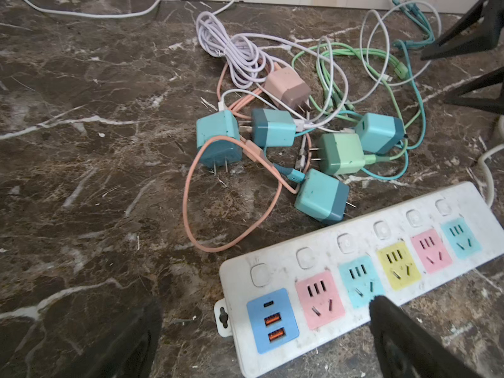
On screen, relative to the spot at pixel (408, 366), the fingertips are higher.
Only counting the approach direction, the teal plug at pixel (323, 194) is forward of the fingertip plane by 12.3 cm.
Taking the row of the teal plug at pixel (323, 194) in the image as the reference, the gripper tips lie below it.
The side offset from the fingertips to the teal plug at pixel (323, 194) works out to 6.0 cm to the right.
